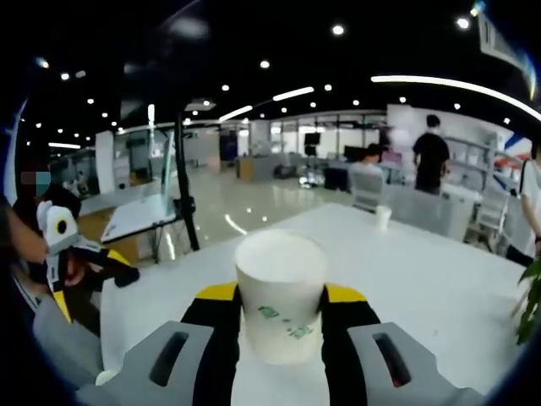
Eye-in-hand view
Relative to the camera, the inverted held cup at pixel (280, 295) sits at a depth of 8.1 cm.
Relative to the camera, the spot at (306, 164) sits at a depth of 538.9 cm.
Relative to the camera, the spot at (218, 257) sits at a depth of 53.4 cm.
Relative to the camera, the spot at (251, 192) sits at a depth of 442.2 cm.
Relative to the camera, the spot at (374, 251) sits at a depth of 54.6 cm.
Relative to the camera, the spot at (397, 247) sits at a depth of 55.2 cm.
